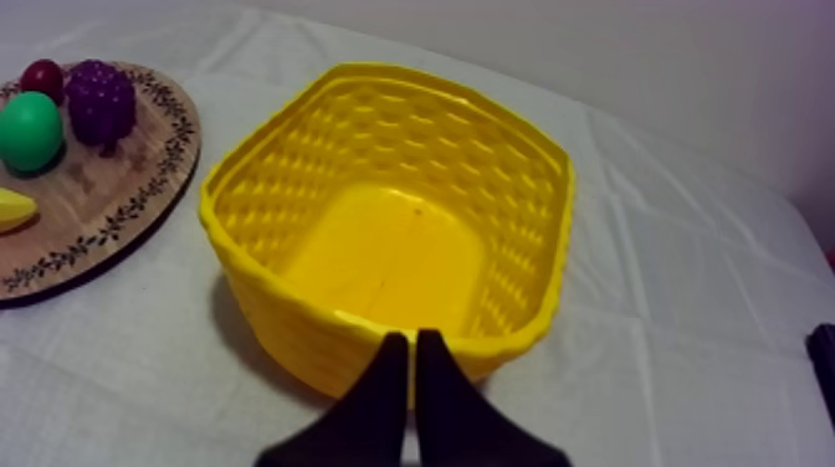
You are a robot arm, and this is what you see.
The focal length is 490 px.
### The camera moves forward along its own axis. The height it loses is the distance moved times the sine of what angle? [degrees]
45 deg

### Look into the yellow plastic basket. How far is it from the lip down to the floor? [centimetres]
10.1cm

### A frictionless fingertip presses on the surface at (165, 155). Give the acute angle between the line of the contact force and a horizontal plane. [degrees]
83 deg

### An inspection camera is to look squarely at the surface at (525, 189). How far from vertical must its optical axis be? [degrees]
77 deg

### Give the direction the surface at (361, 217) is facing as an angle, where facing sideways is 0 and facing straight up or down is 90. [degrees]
88 deg

